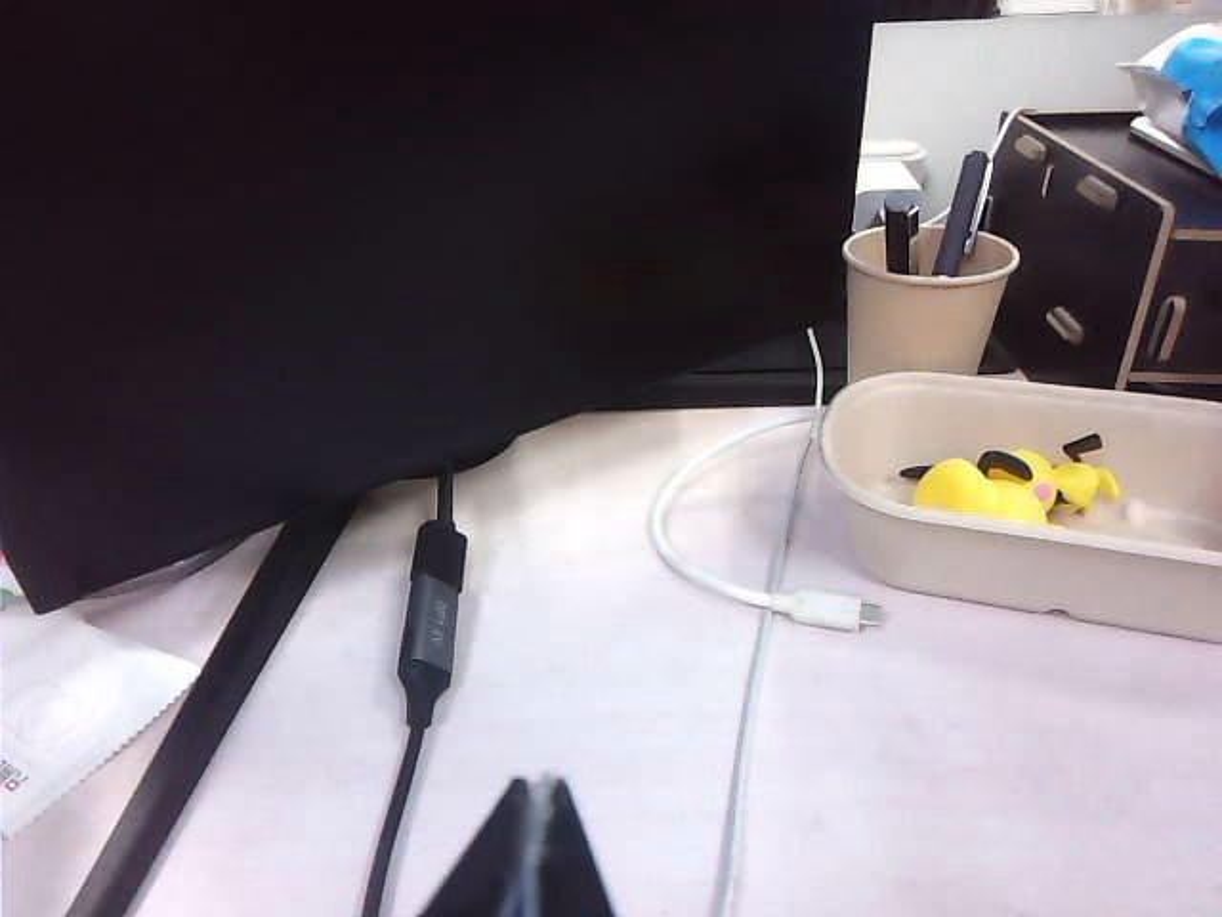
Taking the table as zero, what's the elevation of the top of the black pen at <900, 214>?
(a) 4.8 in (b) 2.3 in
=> (a)
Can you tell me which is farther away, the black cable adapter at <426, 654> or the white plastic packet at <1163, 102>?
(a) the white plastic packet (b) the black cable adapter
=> (a)
